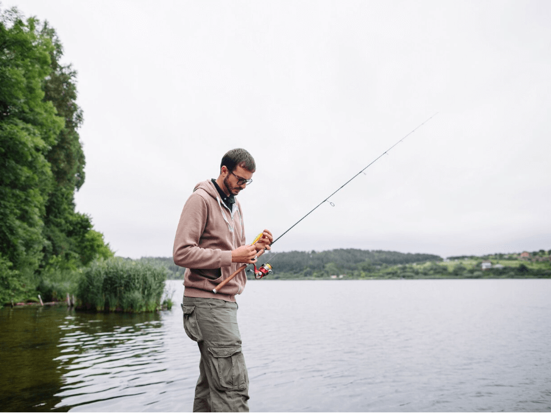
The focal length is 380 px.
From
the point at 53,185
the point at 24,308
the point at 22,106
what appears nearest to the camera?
the point at 22,106

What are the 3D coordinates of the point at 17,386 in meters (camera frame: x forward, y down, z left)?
(5.40, 2.59, 3.69)

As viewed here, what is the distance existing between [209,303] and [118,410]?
11.0 feet

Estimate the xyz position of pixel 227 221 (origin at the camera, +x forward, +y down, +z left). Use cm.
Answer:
(272, 11, 34)

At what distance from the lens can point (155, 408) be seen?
193 inches

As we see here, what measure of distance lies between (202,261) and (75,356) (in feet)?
22.5

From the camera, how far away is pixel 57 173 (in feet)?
82.1

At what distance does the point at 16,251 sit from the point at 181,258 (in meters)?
14.9

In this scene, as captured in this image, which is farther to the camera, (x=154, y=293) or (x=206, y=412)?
(x=154, y=293)

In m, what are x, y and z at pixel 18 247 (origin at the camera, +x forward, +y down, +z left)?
(14.04, 1.54, 9.56)

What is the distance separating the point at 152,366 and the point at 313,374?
3139 millimetres

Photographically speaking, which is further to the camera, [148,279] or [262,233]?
[148,279]

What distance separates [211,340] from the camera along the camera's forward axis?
93.5 inches

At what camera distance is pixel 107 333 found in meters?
10.7

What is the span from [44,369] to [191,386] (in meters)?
2.68

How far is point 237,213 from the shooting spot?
296 centimetres

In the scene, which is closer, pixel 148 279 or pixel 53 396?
pixel 53 396

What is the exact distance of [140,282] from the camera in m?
16.2

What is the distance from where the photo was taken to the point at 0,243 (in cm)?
1367

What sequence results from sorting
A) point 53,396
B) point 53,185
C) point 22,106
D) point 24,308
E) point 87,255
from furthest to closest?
point 87,255, point 53,185, point 24,308, point 22,106, point 53,396

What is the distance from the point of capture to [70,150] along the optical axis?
24888 millimetres

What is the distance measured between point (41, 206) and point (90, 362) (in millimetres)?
14575

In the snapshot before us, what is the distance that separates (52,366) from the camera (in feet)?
22.1
